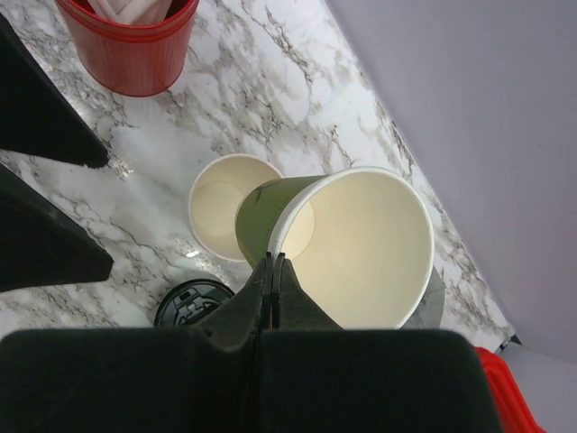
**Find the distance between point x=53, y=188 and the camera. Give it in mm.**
346

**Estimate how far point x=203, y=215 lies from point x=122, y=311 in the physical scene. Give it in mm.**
137

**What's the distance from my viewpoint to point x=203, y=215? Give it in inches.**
14.0

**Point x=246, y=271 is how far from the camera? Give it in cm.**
42.2

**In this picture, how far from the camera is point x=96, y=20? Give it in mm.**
226

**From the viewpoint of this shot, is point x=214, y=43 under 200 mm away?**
No

